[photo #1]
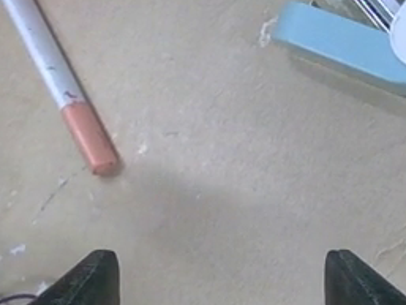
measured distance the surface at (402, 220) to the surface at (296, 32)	0.079 m.
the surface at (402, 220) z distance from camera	0.249 m.
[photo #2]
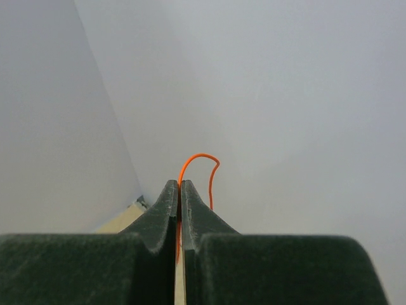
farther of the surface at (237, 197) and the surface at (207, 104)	The surface at (237, 197).
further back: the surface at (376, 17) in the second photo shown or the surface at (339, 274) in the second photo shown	The surface at (376, 17) in the second photo shown.
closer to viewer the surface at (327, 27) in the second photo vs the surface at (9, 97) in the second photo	The surface at (327, 27) in the second photo.
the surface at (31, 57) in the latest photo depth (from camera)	0.548 m.
